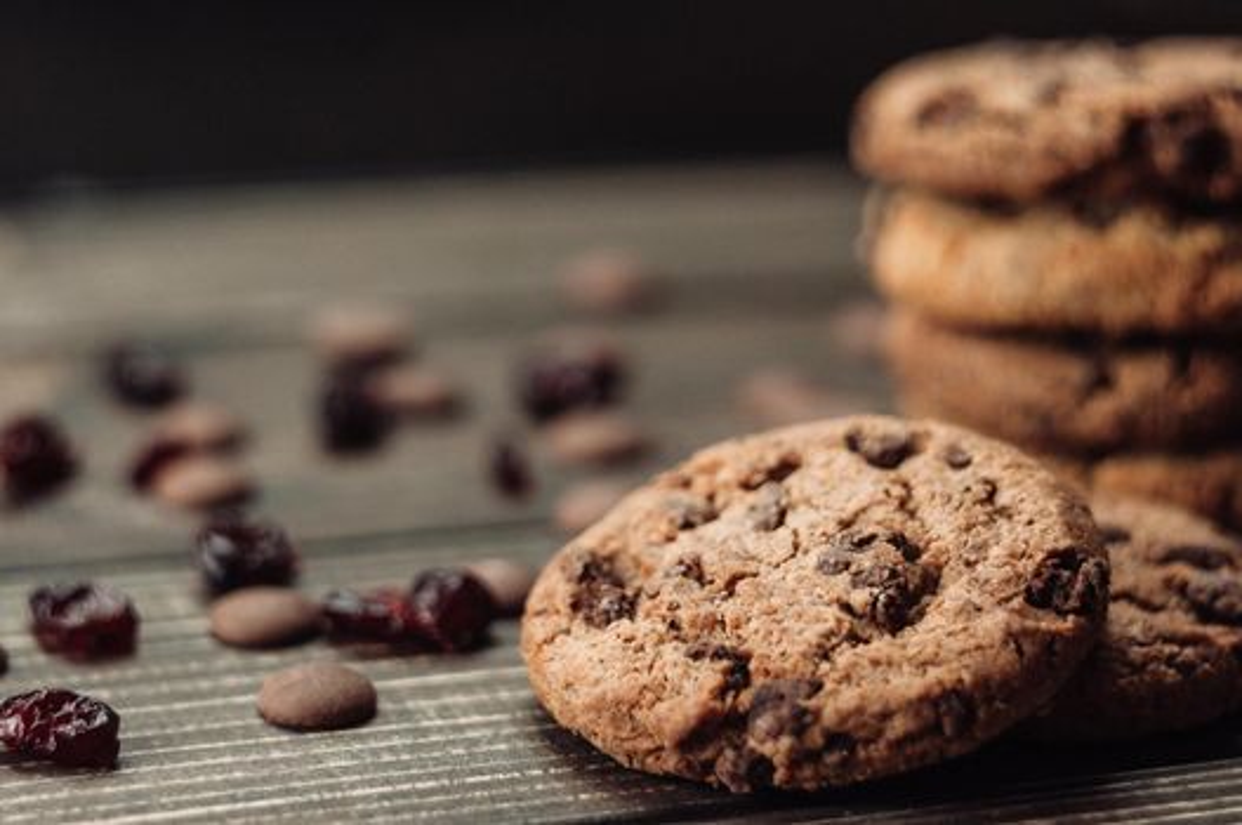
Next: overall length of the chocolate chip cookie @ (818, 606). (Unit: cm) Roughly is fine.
6
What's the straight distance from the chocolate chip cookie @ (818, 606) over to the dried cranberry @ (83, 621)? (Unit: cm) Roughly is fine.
9
